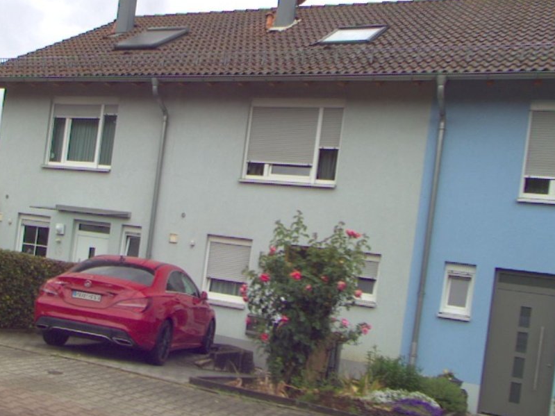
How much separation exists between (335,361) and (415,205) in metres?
3.13

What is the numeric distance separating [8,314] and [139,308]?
264 cm

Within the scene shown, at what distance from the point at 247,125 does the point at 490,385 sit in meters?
6.42

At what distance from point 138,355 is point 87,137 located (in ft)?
24.0

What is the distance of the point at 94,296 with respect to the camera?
28.1ft

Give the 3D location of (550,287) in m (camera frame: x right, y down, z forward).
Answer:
(4.38, 1.27, 11.88)

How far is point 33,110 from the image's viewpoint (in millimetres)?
15978

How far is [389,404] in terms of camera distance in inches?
345

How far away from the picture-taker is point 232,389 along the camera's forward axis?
7.19 meters

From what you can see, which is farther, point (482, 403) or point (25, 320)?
point (482, 403)

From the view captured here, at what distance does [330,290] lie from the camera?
803 centimetres

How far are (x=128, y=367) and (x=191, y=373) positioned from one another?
1.12 metres

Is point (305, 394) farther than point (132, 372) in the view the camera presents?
Yes

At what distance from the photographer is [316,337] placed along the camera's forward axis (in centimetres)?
835

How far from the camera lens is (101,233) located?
15.1 metres

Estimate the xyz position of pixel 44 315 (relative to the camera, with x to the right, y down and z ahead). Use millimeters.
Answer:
(-3059, 1348, 8605)

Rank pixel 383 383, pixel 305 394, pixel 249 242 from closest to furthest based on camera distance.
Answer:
pixel 305 394 → pixel 383 383 → pixel 249 242

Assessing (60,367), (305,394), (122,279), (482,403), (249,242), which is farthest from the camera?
(249,242)

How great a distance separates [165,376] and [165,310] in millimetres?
1591

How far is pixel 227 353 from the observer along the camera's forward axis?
11527 mm

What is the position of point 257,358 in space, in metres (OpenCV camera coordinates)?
(-0.41, 2.82, 13.28)

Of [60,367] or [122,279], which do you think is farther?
[122,279]

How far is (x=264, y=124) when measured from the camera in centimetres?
1392
